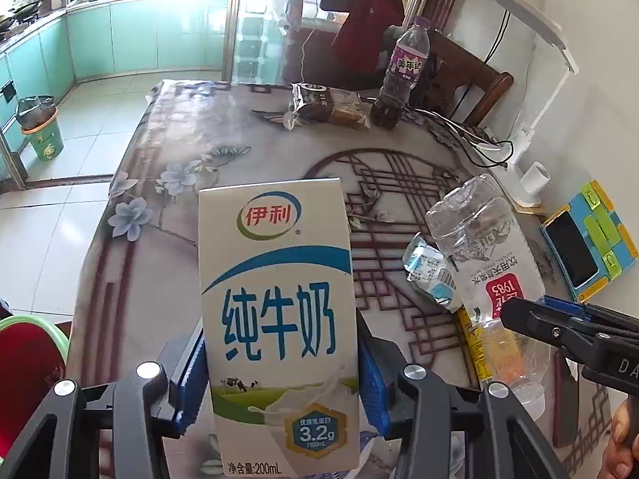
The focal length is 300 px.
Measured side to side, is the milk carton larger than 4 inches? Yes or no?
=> no
